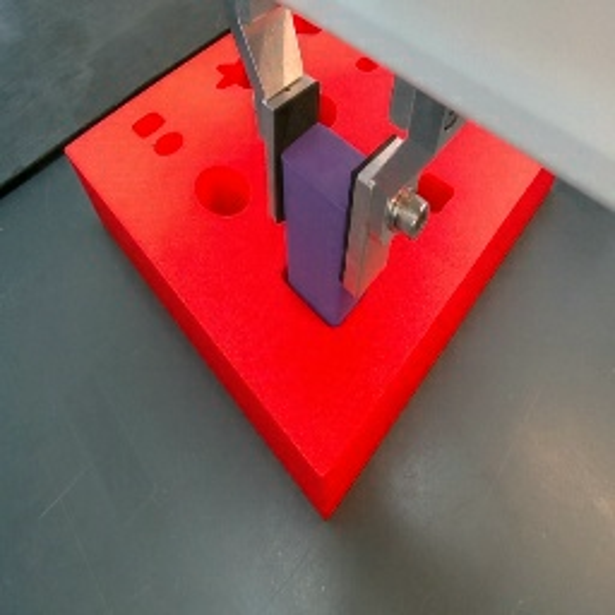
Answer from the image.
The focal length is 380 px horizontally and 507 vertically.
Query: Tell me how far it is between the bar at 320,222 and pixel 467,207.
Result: approx. 90 mm
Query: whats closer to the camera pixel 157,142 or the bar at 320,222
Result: the bar at 320,222
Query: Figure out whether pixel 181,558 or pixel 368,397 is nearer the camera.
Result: pixel 368,397
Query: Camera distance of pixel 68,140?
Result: approx. 327 mm
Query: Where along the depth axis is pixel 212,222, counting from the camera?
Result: approx. 197 mm
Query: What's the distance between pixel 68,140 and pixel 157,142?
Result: approx. 152 mm
